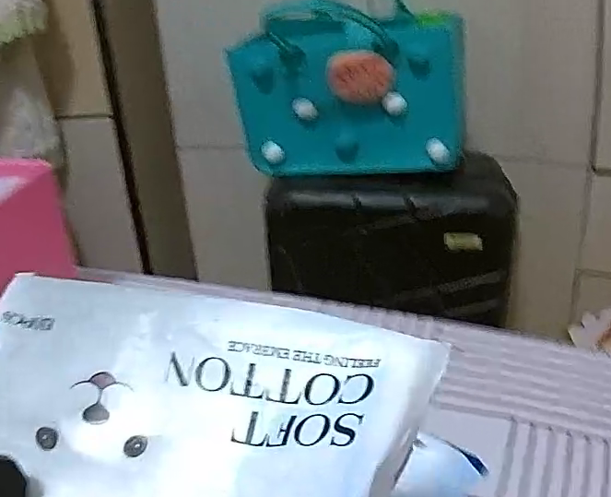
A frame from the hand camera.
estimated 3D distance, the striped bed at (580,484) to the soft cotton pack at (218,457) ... 22.2 cm
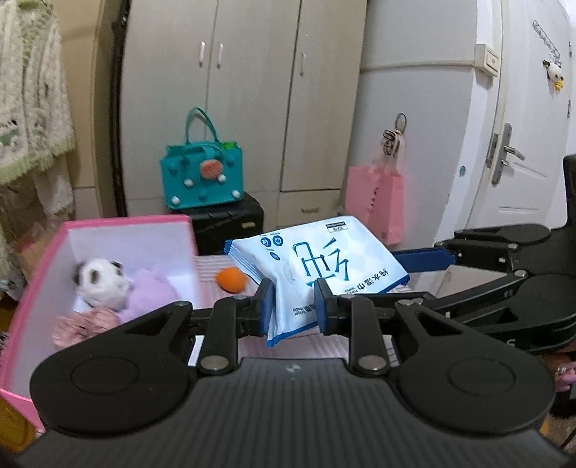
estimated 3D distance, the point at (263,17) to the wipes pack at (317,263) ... 112.7 cm
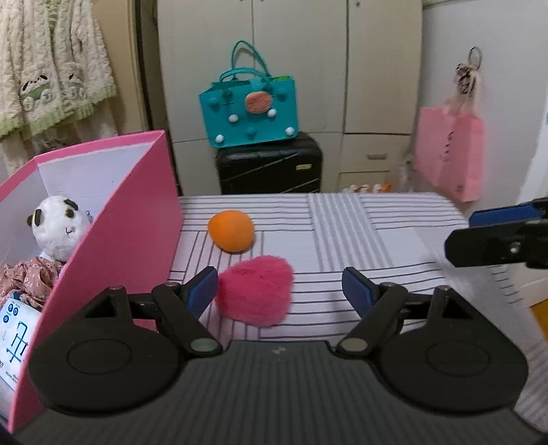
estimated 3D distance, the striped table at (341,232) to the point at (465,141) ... 64.3 cm
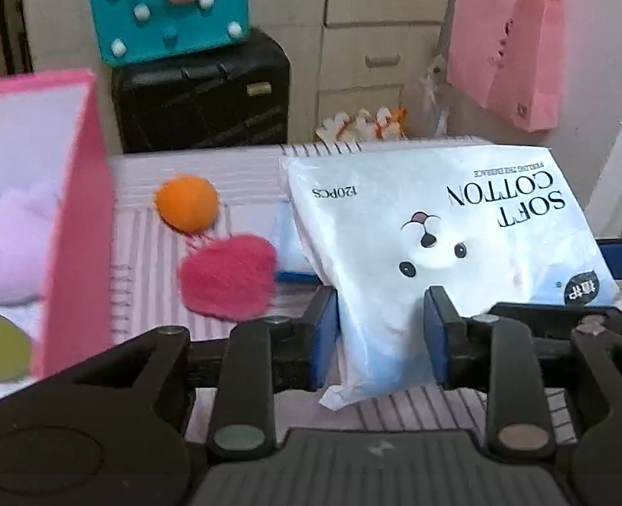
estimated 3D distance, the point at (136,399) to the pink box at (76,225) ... 17.9 cm
